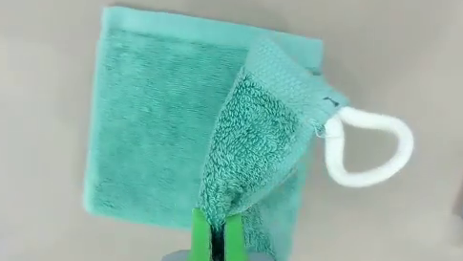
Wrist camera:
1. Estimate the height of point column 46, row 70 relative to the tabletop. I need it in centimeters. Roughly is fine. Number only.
0
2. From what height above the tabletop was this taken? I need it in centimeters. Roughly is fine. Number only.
27
